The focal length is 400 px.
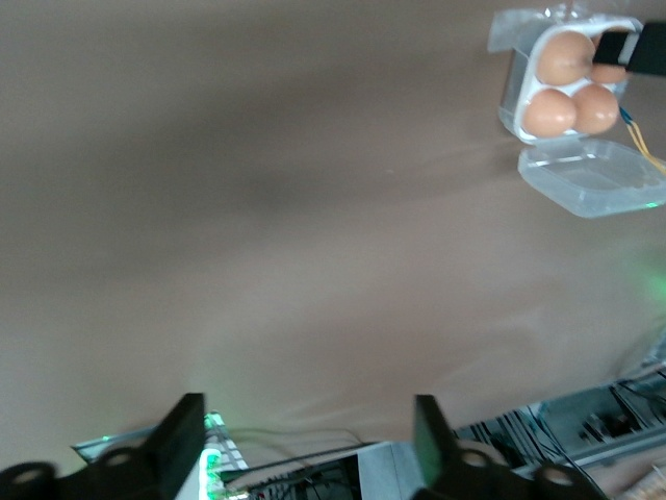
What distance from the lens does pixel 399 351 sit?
0.601 meters

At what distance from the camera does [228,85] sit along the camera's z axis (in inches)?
12.41

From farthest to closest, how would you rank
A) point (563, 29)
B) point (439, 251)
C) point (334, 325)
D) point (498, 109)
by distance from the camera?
point (334, 325) > point (439, 251) > point (498, 109) > point (563, 29)

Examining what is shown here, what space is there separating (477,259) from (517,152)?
14.7 cm

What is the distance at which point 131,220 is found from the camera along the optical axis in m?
0.365

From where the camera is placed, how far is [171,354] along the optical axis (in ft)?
1.591

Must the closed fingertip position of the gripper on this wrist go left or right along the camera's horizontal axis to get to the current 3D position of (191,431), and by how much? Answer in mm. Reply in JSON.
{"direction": "left", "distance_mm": 40}

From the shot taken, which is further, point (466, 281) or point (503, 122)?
point (466, 281)

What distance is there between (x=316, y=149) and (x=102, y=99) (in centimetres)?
17.2

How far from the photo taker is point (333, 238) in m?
0.435

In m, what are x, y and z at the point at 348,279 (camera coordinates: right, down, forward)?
(0.014, 0.030, 0.479)

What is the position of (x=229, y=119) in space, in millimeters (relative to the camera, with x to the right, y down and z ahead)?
(-88, -111, 331)

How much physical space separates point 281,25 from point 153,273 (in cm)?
26.1

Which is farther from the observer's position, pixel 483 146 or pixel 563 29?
pixel 483 146

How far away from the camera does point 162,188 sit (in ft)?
1.159

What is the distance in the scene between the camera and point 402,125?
37.3 centimetres

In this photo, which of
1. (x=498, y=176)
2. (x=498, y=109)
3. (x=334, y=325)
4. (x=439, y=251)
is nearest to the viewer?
(x=498, y=109)

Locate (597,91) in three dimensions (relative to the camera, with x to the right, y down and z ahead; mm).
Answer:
(233, -145, 356)

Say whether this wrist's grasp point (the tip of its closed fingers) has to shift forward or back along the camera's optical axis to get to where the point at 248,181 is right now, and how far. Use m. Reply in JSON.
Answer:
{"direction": "forward", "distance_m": 0.205}

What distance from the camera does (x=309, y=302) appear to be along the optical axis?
1.600 ft

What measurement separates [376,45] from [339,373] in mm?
442

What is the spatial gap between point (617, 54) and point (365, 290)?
0.331 meters

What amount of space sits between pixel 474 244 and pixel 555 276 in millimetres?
176

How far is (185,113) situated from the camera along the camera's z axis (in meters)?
0.319

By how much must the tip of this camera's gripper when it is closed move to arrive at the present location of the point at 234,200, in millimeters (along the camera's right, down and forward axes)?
(-85, -113, 214)

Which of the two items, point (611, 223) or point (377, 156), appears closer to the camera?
point (377, 156)

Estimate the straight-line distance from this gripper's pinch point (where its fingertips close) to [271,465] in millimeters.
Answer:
659
